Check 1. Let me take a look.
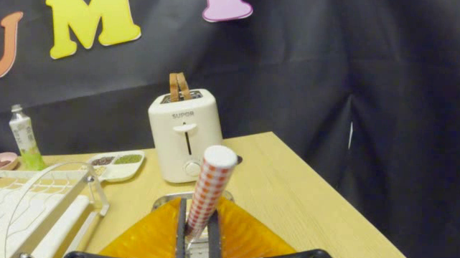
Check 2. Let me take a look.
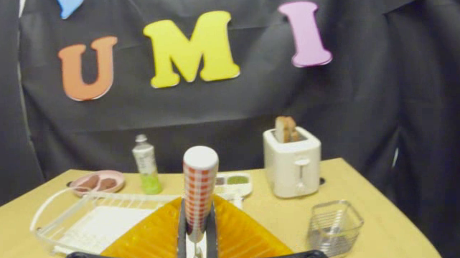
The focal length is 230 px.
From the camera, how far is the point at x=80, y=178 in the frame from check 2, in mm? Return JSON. {"value_mm": 725}
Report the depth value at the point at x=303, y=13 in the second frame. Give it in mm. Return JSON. {"value_mm": 799}
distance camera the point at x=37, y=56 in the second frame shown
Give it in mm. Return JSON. {"value_mm": 791}
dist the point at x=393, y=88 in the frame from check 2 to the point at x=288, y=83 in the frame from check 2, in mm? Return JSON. {"value_mm": 528}
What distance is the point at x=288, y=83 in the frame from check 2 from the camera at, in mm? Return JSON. {"value_mm": 853}
